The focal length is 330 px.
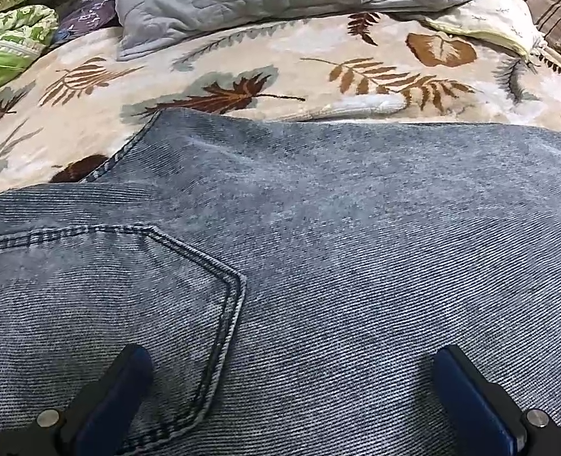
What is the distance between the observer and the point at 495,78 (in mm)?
333

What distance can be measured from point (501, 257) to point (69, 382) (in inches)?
7.37

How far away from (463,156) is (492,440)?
175 mm

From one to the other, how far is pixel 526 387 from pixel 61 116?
16.48 inches

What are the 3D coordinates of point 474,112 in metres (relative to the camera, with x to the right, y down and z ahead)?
(0.158, -0.099, 0.228)

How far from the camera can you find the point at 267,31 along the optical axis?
0.40 m

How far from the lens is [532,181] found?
168 mm

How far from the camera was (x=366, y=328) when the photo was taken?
0.373 feet

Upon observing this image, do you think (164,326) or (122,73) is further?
(122,73)

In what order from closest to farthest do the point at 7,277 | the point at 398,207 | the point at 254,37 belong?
the point at 7,277, the point at 398,207, the point at 254,37

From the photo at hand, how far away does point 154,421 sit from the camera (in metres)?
0.09

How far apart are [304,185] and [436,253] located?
0.07 meters

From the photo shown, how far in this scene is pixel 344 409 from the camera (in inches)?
3.70

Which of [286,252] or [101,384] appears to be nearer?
[101,384]

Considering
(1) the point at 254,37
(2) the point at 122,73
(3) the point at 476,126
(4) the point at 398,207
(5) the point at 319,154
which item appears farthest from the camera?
(1) the point at 254,37

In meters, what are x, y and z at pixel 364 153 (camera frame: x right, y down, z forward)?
(0.050, -0.045, 0.189)

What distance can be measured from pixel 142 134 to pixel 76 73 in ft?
0.97

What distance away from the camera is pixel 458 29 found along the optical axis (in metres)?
0.42

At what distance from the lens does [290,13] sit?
427mm

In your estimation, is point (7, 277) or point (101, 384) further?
point (7, 277)

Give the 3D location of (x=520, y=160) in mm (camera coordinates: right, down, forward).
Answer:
(165, -51, 183)

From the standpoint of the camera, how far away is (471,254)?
13.3cm

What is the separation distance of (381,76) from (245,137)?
0.630 ft
